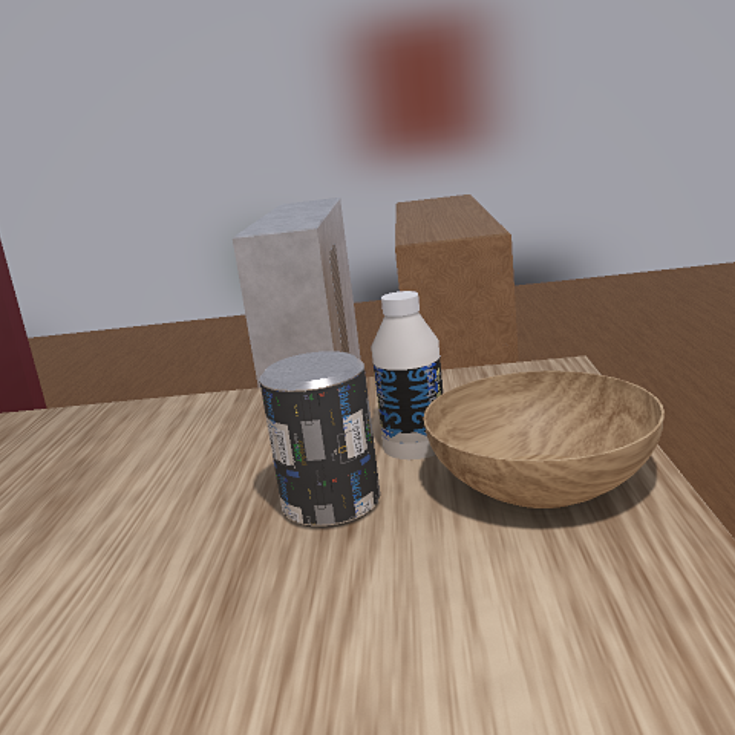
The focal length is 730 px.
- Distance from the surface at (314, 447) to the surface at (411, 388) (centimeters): 12.1
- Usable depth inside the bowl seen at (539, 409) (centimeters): 5.5
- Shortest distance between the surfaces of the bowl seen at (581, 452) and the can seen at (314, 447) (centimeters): 3.8
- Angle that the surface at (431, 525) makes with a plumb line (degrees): 90
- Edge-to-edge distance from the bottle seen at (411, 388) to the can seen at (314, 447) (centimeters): 4.8
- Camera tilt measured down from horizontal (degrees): 18
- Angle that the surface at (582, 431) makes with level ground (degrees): 42
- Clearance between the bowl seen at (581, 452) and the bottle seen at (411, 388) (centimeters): 1.5
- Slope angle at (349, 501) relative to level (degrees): 90
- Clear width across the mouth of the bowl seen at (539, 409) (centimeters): 16.2
